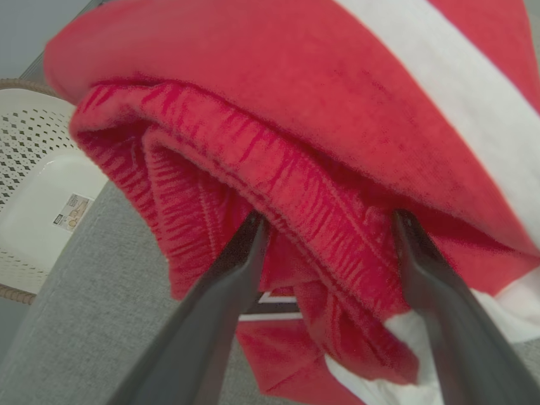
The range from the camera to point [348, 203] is 9 cm.
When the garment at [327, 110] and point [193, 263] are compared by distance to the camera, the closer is the garment at [327, 110].
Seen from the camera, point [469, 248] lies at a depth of 9 cm.
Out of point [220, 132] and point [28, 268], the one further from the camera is point [28, 268].
